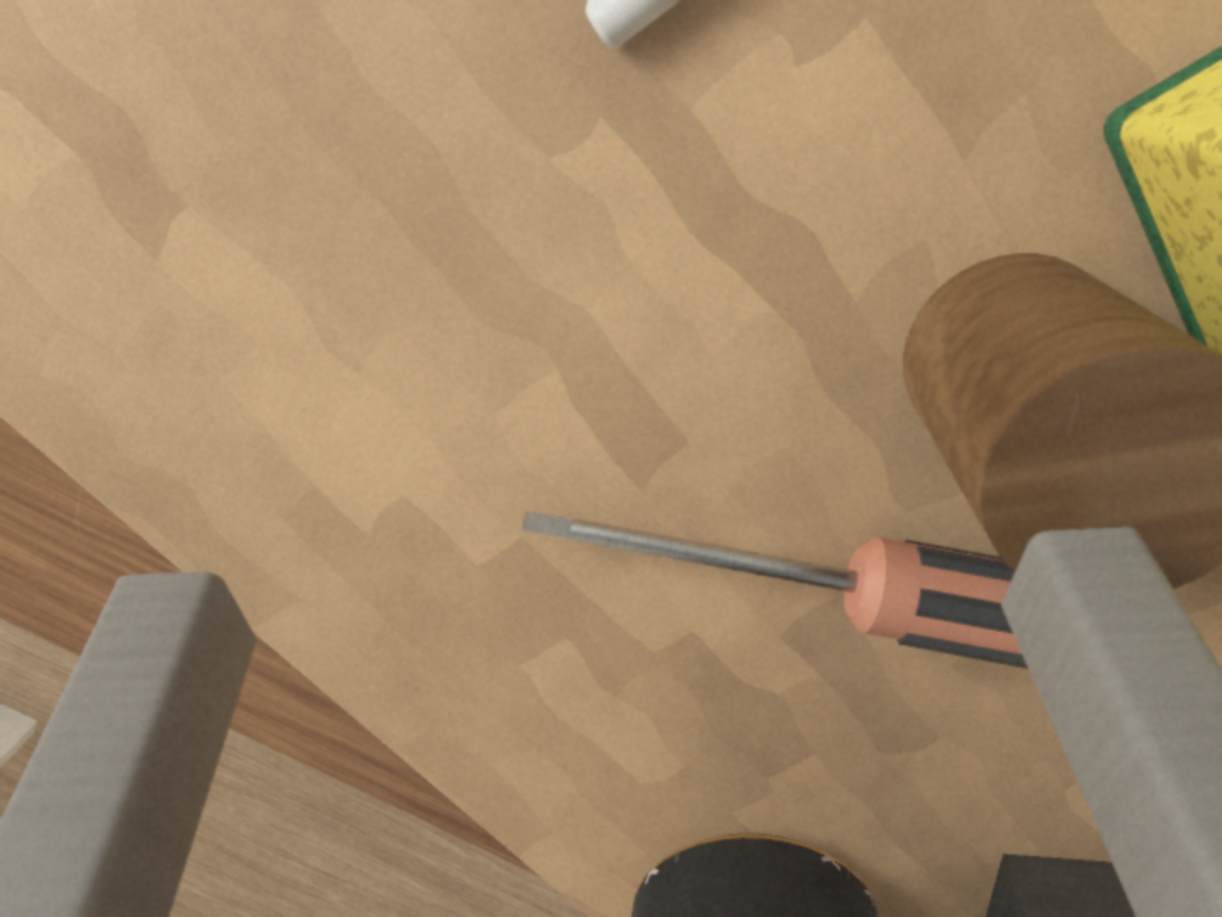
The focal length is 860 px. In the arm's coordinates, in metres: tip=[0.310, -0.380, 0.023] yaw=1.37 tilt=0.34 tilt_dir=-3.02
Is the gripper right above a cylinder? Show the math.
Cylinder: at (1071, 410)
Going straight down, the gripper lands at: (653, 402)
Offset right in the picture: about 0.058 m
Offset up in the picture: about 0.020 m
Picture right, in the arm's axes = (cos(yaw), sin(yaw)) = (cos(1.37), sin(1.37)) = (0.199, 0.980)
Picture up, in the arm's axes = (-sin(yaw), cos(yaw)) = (-0.980, 0.199)
Move = offset right * picture right + offset up * picture up = 0.058 * (0.199, 0.980) + 0.020 * (-0.980, 0.199) = (-0.008, 0.061) m
New position = tip + move = (0.310, -0.380) + (-0.008, 0.061) = (0.302, -0.319) m
Length of the move = sqrt((-0.008)^2 + 0.061^2) = 0.062 m
Lined up (within 0.02 m)? 0.062 >= 0.02, so no
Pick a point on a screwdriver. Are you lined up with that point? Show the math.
Screwdriver: at (874, 585)
Going straight down, the gripper lands at: (653, 402)
Offset right in the picture: about 0.043 m
Offset up in the picture: about -0.031 m
Picture right, in the arm's axes = (cos(yaw), sin(yaw)) = (cos(1.37), sin(1.37)) = (0.199, 0.980)
Picture up, in the arm's axes = (-sin(yaw), cos(yaw)) = (-0.980, 0.199)
Move = offset right * picture right + offset up * picture up = 0.043 * (0.199, 0.980) + (-0.031) * (-0.980, 0.199) = (0.039, 0.036) m
New position = tip + move = (0.310, -0.380) + (0.039, 0.036) = (0.349, -0.344) m
Length of the move = sqrt(0.039^2 + 0.036^2) = 0.053 m
Lined up (within 0.02 m)? 0.053 >= 0.02, so no
